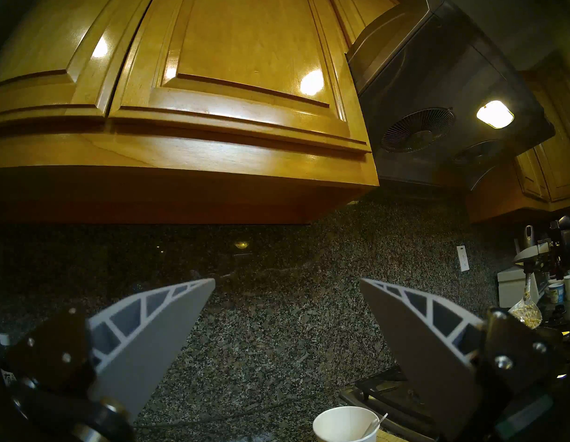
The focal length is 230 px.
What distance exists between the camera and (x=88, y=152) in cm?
24.2

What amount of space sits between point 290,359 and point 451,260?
77.6 cm

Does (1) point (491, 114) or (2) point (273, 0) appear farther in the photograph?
(1) point (491, 114)

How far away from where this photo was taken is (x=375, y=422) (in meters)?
0.251

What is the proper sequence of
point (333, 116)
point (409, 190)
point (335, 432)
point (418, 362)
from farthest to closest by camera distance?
point (409, 190)
point (333, 116)
point (335, 432)
point (418, 362)

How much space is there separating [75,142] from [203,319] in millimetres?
417

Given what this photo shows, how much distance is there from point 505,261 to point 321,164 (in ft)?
4.767

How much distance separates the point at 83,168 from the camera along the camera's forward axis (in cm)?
24.1

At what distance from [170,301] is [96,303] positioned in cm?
50.6

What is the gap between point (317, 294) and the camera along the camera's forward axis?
61.0 centimetres

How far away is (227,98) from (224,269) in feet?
1.230

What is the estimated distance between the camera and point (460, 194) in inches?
39.52

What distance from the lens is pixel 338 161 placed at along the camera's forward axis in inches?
15.27

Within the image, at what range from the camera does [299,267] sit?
2.005 feet

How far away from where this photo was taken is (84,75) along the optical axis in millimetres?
237

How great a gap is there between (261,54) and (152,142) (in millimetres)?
239

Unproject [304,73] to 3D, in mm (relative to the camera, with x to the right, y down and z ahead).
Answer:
(35, -265, 384)

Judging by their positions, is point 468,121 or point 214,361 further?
point 468,121

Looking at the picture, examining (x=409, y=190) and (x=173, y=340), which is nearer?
(x=173, y=340)

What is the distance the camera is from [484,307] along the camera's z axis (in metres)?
0.902

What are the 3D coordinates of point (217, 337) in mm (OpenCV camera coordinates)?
(-152, 263, 492)

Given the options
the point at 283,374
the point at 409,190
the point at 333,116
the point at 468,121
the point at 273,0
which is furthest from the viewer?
the point at 409,190

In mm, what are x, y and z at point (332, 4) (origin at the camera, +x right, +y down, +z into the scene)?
(127, -580, 508)
